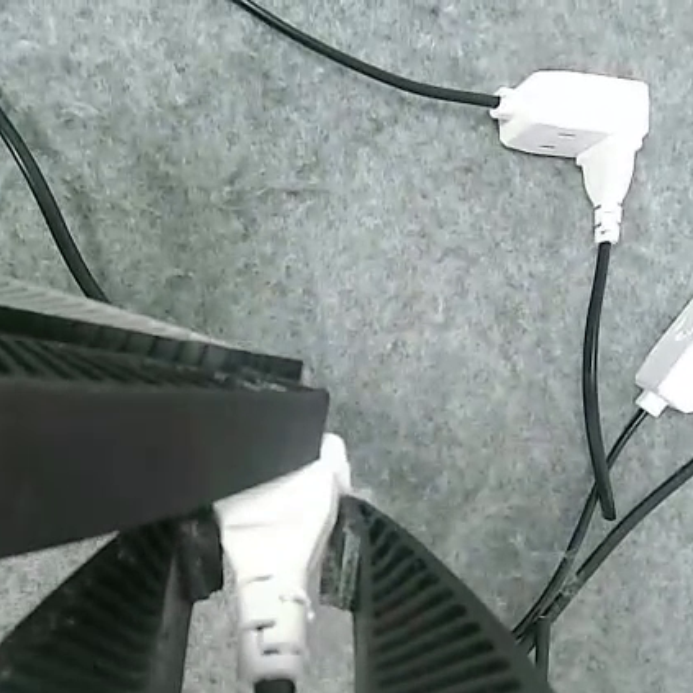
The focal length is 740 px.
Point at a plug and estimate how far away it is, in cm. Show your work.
Pixel: (588, 118)
Opposite edges: (499, 128), (632, 165)
Apparent span = √((632 - 499)² + (165 - 128)²) = 138 px
Physical span ≈ 5.2 cm
Distance = focal length × physical span / apparent span = 740 × 5.2 / 138 = 27.9 cm
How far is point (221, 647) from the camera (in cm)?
27.5
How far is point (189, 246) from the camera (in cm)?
26.6
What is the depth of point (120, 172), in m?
0.260
